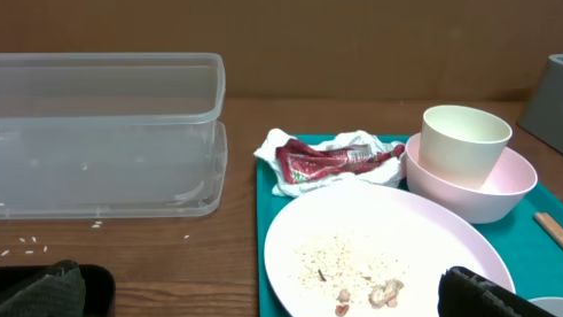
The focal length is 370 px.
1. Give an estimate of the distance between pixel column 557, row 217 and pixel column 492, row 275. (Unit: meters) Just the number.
0.14
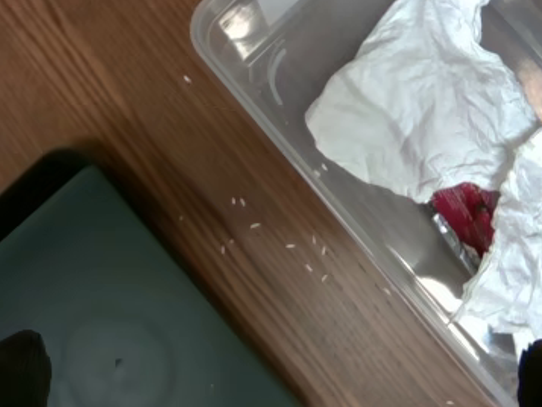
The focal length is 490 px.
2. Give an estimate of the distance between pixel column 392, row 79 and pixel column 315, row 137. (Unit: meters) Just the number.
0.06
